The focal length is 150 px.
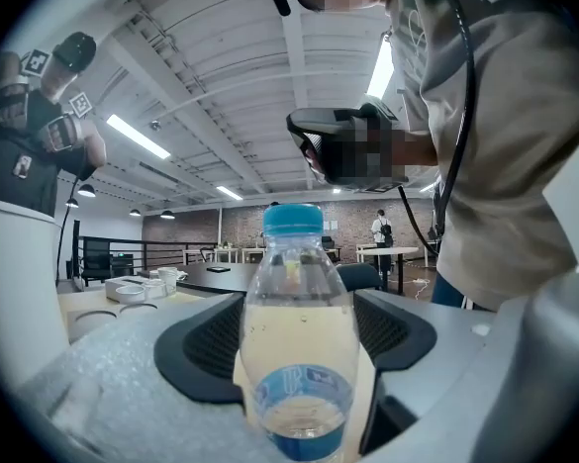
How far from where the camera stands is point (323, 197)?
519.2 cm

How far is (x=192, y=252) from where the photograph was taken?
13.076ft

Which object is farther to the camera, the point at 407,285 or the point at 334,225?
the point at 334,225

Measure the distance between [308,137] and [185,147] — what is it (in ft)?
12.824

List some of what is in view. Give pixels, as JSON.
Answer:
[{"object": "bottle", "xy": [298, 347]}]

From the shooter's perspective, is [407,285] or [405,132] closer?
[405,132]

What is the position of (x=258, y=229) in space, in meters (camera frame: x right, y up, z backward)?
(-1.108, 0.085, -5.344)

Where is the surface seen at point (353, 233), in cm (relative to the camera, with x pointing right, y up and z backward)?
(229.5, -10.5, -506.9)

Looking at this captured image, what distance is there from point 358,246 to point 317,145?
5266 millimetres

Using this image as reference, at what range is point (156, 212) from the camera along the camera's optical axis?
16.640 feet

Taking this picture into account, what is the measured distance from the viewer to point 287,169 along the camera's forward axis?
412.6cm

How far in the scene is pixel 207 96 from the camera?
5.142 feet

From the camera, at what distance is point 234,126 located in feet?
7.570

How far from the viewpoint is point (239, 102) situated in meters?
1.791

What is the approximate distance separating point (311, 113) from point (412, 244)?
662.4 centimetres

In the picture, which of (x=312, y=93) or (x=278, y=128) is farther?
(x=278, y=128)

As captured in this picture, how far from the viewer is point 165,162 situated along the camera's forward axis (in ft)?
9.852

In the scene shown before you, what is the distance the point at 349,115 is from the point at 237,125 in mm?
2986
